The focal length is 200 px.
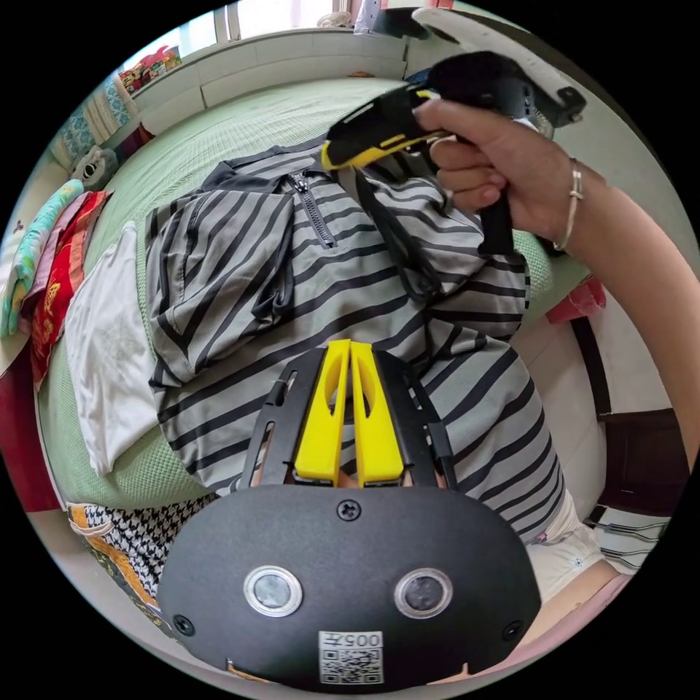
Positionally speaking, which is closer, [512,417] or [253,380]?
[512,417]

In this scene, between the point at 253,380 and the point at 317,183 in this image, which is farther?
the point at 317,183

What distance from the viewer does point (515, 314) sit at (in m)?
0.27

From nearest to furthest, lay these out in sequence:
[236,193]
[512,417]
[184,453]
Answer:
[512,417]
[184,453]
[236,193]

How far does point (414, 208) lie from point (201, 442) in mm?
440

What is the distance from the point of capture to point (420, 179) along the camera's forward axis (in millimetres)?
276

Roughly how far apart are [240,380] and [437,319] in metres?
0.25

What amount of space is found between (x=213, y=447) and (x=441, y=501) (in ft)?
0.93

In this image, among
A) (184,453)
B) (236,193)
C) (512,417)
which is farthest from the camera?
(236,193)

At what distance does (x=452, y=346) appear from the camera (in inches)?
8.70

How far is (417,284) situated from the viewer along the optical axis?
22.3cm

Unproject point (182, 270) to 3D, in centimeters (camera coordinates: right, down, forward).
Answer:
(-24.6, -12.0, 22.1)

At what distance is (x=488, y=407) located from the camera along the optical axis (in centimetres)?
17.8

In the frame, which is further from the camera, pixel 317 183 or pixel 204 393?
pixel 317 183

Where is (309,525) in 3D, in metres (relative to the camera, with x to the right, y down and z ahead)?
(-0.011, 0.046, 0.043)

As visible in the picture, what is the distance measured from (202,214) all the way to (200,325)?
193 mm

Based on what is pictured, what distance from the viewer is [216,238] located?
0.23m

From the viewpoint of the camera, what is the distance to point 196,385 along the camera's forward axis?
0.22 metres

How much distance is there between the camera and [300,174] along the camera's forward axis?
10.68 inches

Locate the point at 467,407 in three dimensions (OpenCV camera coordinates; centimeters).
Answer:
(11.7, 5.4, 18.5)

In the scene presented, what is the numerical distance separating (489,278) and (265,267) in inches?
12.09

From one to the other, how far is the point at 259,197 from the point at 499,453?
47.2 centimetres

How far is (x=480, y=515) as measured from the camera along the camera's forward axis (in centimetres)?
4.3
